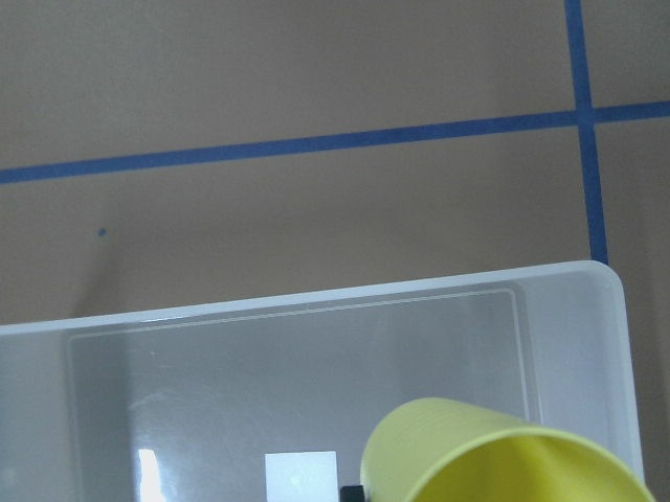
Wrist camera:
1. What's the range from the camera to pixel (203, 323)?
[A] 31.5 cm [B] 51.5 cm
[A]
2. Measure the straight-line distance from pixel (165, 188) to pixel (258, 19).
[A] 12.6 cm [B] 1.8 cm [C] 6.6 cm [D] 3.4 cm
[A]
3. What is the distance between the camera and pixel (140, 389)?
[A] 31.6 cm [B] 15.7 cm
[A]
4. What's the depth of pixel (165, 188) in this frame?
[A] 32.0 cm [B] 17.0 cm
[A]
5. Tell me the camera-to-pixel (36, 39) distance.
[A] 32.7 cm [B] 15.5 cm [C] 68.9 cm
[A]
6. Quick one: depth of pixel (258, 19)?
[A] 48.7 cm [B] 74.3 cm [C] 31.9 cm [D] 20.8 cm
[C]
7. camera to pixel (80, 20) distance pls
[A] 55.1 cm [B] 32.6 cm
[B]
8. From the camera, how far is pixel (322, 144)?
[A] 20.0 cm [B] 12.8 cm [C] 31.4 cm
[C]
